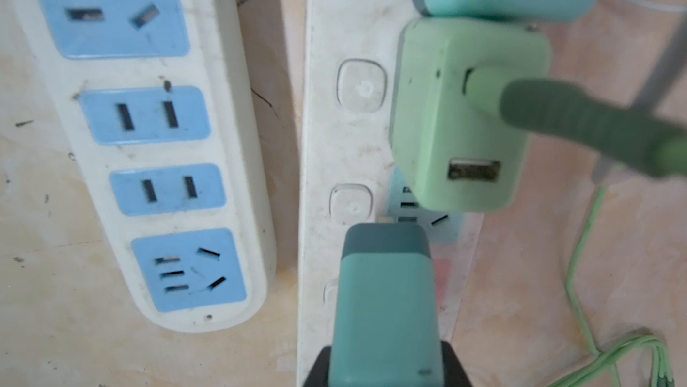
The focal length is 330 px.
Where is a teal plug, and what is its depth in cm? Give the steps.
Position in the image: (387, 363)
Edges: (334, 336), (439, 336)
Size in the image = 439 - 334 = 105 px
Physical size ≈ 2.5 cm
Distance from the camera = focal length * physical size / size in the image = 330 * 2.5 / 105 = 7.9 cm
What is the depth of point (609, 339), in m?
0.25
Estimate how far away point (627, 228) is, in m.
0.21
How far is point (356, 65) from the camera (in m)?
0.10
